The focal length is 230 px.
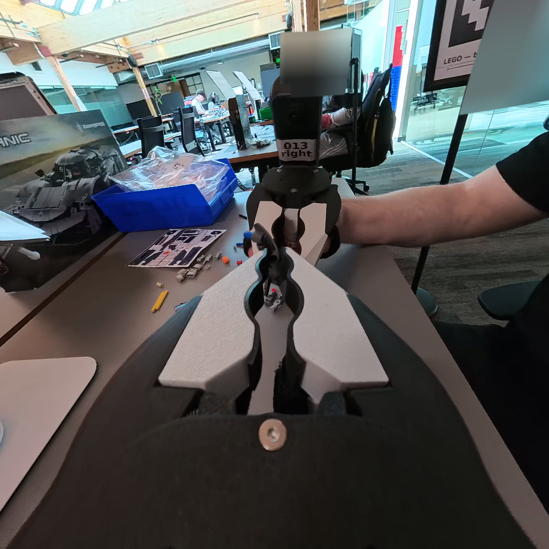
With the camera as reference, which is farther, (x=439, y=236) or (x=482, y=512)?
(x=439, y=236)

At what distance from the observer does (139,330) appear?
315 millimetres

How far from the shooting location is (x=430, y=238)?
0.36m

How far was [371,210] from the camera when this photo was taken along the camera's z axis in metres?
0.34

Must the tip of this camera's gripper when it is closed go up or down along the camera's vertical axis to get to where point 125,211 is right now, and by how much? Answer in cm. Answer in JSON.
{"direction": "up", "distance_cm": 13.6}

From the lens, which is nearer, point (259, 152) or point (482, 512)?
point (482, 512)

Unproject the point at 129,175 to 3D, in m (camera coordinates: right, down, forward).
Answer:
(-0.368, -0.252, 0.585)

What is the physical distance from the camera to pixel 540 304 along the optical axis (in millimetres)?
288

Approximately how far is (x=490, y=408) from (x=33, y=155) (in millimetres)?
864

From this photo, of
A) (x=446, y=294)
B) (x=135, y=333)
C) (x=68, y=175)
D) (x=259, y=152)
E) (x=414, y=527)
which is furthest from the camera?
(x=259, y=152)

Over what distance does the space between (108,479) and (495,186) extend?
17.97 inches

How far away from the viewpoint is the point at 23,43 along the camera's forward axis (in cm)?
493.9

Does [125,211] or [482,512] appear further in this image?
[125,211]

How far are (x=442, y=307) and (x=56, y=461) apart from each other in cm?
140.8

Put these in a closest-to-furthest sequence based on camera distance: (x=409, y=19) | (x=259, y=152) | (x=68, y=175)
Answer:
(x=68, y=175) < (x=259, y=152) < (x=409, y=19)

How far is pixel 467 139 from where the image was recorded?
10.458 feet

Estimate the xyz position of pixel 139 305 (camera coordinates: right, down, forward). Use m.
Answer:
(-0.211, 0.049, 0.359)

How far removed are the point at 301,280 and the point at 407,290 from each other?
0.25 metres

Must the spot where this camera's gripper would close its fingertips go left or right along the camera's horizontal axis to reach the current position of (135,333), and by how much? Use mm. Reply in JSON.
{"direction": "left", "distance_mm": 188}

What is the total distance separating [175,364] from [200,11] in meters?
7.38

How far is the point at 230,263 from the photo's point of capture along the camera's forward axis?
410mm

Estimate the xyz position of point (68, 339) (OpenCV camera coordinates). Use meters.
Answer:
(-0.290, 0.092, 0.324)

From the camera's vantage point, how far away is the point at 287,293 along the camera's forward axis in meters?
0.11

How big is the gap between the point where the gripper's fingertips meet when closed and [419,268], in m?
1.14

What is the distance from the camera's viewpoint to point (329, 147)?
1808mm

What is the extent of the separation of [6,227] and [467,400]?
0.48m

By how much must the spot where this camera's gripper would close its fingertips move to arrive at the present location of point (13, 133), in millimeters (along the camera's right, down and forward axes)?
(-473, -239, 265)
